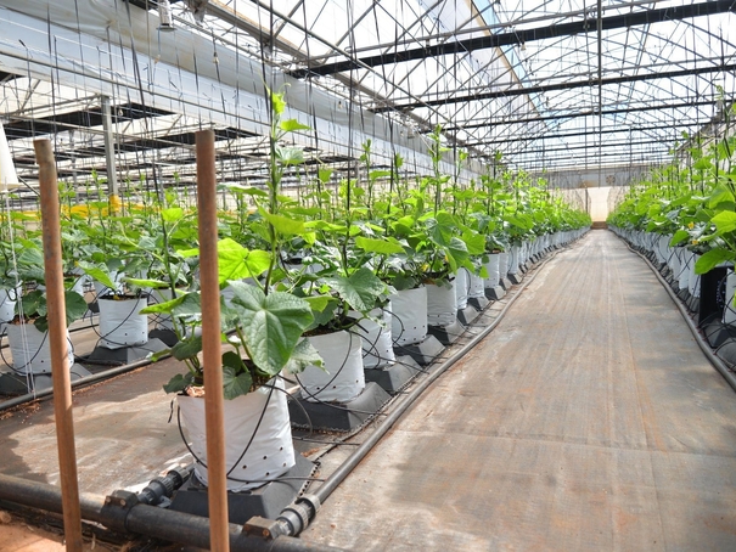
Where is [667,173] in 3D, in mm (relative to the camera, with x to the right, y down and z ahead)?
(3887, -1334, 6953)

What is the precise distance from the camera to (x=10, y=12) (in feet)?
16.1

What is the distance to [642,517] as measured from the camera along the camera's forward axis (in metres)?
1.39

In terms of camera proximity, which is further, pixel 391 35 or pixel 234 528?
pixel 391 35

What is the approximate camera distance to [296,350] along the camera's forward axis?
151 cm

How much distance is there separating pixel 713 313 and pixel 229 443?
10.2 ft

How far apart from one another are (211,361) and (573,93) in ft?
60.7

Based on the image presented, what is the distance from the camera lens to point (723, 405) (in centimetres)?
213

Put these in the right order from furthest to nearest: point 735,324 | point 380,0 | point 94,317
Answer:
point 380,0 → point 94,317 → point 735,324

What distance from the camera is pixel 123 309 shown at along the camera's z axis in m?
3.33

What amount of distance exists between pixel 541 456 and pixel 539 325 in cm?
216

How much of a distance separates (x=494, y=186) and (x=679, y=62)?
7966 millimetres

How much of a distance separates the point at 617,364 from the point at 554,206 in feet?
26.7

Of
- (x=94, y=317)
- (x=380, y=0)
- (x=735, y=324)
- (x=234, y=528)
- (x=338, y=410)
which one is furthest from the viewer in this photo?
(x=380, y=0)

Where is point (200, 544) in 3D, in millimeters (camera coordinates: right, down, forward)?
(-399, 639, 1299)

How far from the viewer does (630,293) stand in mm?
5069

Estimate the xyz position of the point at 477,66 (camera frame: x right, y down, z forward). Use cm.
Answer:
(252, -483, 1242)

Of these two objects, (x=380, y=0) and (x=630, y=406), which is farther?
(x=380, y=0)

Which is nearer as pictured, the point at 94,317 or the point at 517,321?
the point at 517,321

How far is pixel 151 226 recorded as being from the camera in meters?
3.49

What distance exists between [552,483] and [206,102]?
764 centimetres

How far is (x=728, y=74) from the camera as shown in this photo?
12.0m

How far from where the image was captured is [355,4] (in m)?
8.00
